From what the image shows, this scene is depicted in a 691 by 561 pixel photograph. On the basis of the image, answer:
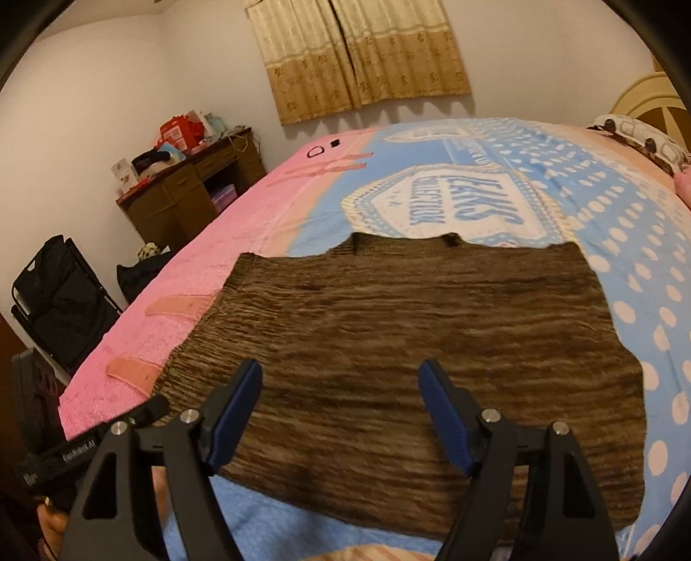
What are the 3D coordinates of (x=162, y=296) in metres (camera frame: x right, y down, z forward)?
(-0.278, 0.004, 0.353)

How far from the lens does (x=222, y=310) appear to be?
0.872ft

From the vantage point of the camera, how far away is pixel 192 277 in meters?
0.365

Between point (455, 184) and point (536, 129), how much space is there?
70.2 cm

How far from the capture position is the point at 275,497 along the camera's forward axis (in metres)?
0.127

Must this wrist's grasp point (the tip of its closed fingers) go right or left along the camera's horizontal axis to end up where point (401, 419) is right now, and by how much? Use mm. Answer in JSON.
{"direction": "right", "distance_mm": 37}

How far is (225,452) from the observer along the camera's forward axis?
0.220 ft

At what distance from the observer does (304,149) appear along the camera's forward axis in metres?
0.958

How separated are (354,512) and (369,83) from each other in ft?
6.804

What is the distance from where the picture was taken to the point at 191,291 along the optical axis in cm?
33.3

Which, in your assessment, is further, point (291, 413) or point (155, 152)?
point (155, 152)

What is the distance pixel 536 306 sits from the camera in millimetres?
167

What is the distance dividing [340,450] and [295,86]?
85.68 inches

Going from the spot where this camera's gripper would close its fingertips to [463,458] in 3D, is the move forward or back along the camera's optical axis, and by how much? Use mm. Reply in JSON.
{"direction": "back", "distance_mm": 69}

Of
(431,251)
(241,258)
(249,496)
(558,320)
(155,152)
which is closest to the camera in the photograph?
(249,496)

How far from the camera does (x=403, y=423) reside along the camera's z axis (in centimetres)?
14.1

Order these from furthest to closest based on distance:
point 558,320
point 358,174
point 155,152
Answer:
point 155,152, point 358,174, point 558,320

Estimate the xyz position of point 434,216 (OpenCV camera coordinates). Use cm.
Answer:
(12.5, -10.0, 31.5)

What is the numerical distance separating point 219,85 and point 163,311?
7.686ft

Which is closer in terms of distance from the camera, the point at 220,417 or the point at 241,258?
the point at 220,417

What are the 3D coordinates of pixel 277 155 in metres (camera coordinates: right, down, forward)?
(-0.522, -1.206, 2.032)

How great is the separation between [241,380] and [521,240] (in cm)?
29.7

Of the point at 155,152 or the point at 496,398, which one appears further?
the point at 155,152

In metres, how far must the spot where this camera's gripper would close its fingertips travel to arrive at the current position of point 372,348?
0.063

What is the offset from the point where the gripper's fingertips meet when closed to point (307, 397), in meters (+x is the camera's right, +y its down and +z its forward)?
(-0.022, 0.034, 0.042)

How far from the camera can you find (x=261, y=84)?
1.560 m

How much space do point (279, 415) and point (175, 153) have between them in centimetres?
196.9
